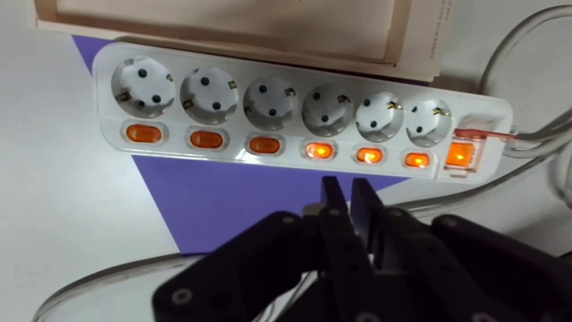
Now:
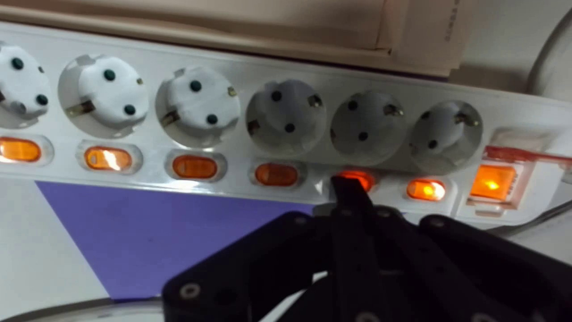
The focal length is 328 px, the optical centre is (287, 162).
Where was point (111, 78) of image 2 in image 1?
[206, 84]
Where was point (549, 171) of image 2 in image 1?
[495, 145]
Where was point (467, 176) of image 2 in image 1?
[443, 151]
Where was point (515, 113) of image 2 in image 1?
[472, 107]
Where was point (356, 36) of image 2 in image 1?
[367, 55]
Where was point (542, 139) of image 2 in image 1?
[489, 124]
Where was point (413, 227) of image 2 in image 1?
on the gripper
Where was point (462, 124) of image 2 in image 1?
[438, 115]
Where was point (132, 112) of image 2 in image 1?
[218, 107]
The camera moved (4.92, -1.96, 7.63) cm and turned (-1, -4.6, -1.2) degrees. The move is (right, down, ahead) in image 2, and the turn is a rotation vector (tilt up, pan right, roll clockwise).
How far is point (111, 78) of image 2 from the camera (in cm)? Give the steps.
Same point in image 1: (206, 84)
Lens distortion: small
Without the rotation = (206, 84) rotated by (1, 4.6, 1.2) degrees = (235, 78)
Shift in x = 235 − 111 = 124 px
Pixels from centre = 235 − 287 = -52 px
Depth = (focal length × move right − pixels from centre × move ahead) ÷ shift = (328 × 4.92 − (-52) × 7.63) ÷ 124 = (1613.76 − (-396.76)) ÷ 124 = 2010.52 ÷ 124 = 16.2 cm
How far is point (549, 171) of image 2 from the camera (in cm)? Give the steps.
Same point in image 1: (495, 145)
Lens distortion: small
Without the rotation = (495, 145) rotated by (1, 4.6, 1.2) degrees = (535, 143)
Shift in y = 143 − 171 = -28 px
Pixels from centre = 143 − 162 = -19 px
Depth = (focal length × move down − pixels from centre × move ahead) ÷ shift = (328 × (-1.96) − (-19) × 7.63) ÷ (-28) = (-642.88 − (-144.97)) ÷ (-28) = -497.91 ÷ (-28) = 17.8 cm
